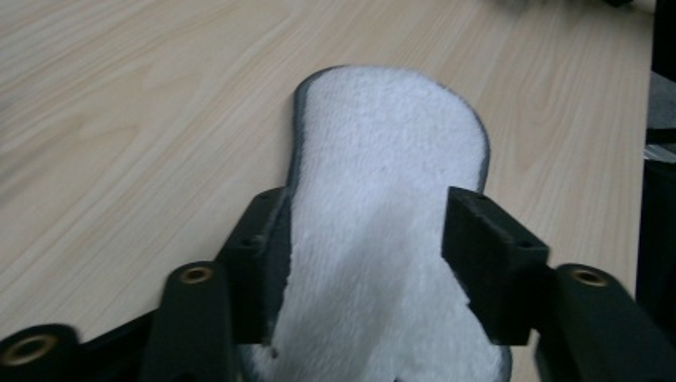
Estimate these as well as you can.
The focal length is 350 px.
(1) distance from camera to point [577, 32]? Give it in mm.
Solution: 267 mm
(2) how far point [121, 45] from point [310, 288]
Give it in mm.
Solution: 155 mm
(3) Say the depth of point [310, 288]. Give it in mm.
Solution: 131 mm
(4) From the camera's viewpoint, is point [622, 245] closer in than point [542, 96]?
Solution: yes
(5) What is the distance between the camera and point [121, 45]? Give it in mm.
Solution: 174 mm
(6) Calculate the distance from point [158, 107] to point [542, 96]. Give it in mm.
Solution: 225 mm
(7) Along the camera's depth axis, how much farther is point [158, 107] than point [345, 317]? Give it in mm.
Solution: 33 mm
